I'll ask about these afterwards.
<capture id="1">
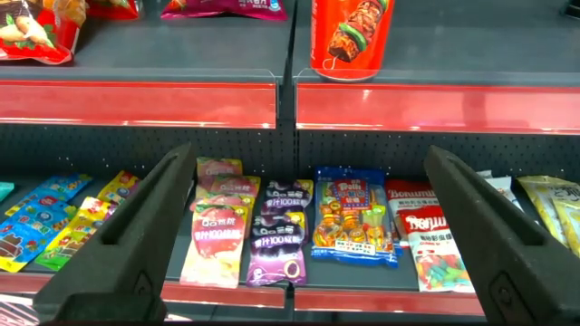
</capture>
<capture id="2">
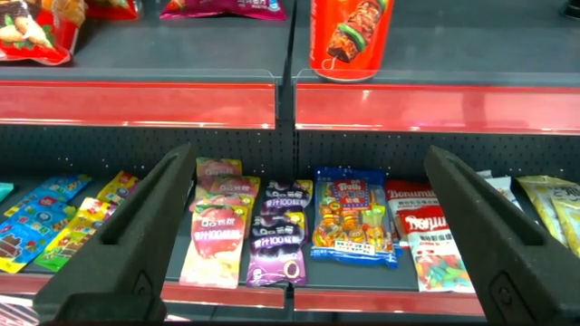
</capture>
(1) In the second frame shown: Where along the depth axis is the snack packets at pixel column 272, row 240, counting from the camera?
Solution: ~0.589 m
